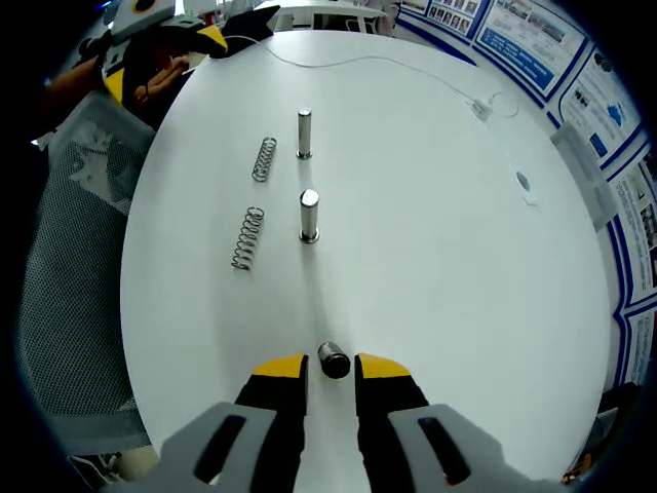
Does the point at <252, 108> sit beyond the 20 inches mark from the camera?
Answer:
no
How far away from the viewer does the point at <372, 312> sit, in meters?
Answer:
0.168
